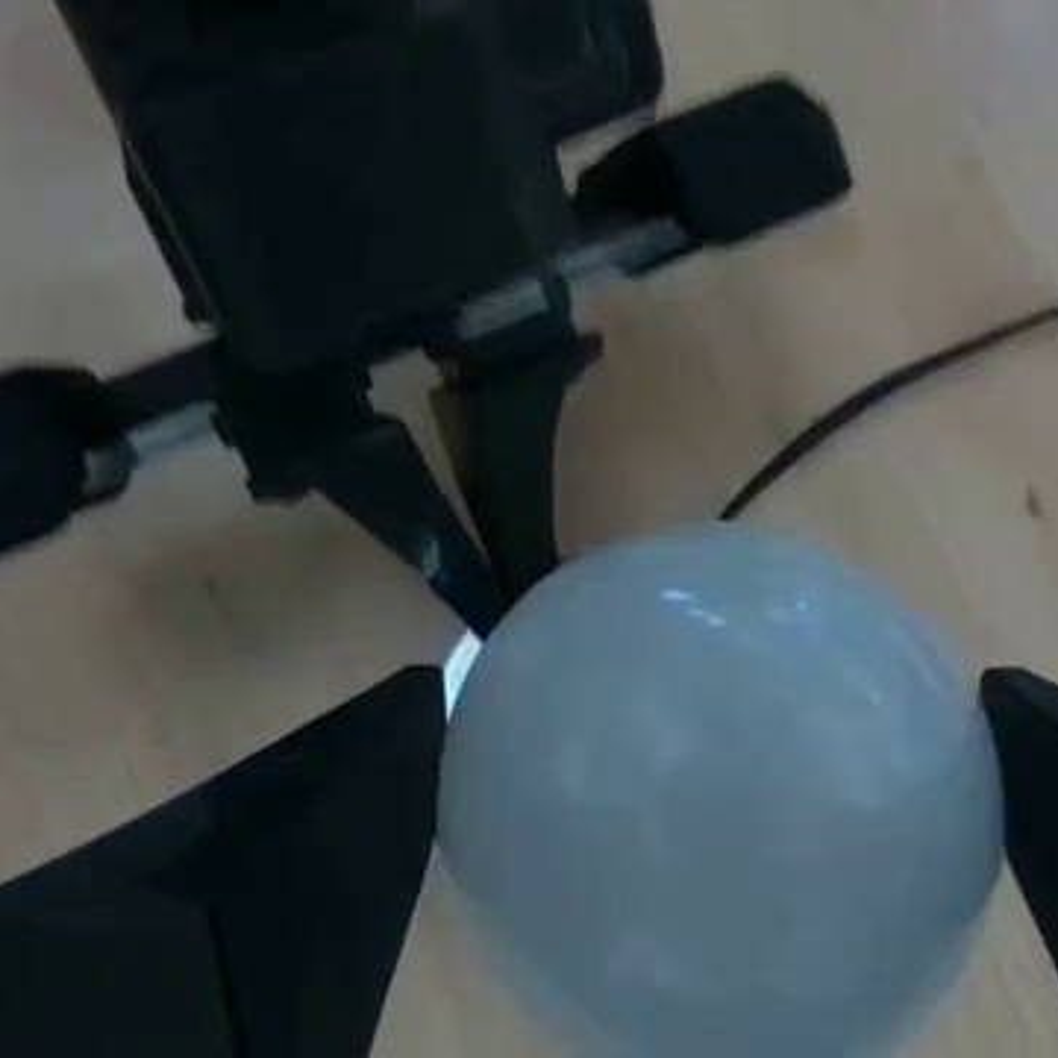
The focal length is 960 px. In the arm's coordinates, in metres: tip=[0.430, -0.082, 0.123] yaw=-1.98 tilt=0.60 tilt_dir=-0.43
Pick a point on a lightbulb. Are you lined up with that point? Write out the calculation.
Lightbulb: pixel (718, 771)
Where the gripper would land if it went straight down: (707, 698)
Offset right in the image ≈ -0.002 m
Offset up in the image ≈ -0.008 m
Image right, in the arm's axes = (cos(yaw), sin(yaw)) = (cos(-1.98), sin(-1.98)) = (-0.398, -0.917)
Image up, in the arm's axes = (-sin(yaw), cos(yaw)) = (0.917, -0.398)
Move = offset right × image right + offset up × image up = -0.002 × (-0.398, -0.917) + (-0.008) × (0.917, -0.398) = (-0.007, 0.005) m
Target = tip + move = (0.430, -0.082) + (-0.007, 0.005) = (0.423, -0.077) m
Length of the move = √((-0.007)² + 0.005²) = 0.009 m
Lined up (within 0.02 m)? 0.009 < 0.02, so yes
